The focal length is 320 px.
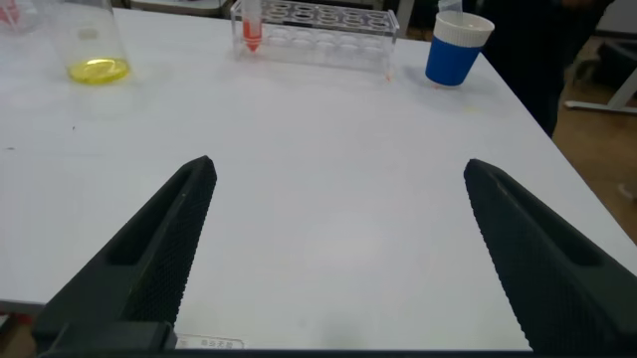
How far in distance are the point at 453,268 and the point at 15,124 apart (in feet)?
1.518

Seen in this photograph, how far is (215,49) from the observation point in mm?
524

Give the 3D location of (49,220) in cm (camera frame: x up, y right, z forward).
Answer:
(-3.1, -21.9, 26.2)

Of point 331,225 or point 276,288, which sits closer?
point 276,288

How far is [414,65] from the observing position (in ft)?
1.793

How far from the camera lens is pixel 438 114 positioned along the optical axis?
436 mm

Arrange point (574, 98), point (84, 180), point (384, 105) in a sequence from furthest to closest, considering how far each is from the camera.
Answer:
point (574, 98), point (384, 105), point (84, 180)

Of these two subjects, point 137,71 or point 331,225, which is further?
point 137,71

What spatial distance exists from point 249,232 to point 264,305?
0.066 m

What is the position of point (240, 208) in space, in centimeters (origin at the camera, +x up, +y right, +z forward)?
(-2.3, -6.8, 29.0)

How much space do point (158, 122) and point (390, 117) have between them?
0.284m

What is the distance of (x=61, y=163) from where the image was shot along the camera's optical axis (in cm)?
30.9

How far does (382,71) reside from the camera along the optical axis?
514 mm

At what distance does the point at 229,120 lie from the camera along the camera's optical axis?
0.385m

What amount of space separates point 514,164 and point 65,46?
552 mm

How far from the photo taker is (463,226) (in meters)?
0.298

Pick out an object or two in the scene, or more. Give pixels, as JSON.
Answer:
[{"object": "beaker", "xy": [94, 40]}]

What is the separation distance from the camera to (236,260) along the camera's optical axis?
0.252m
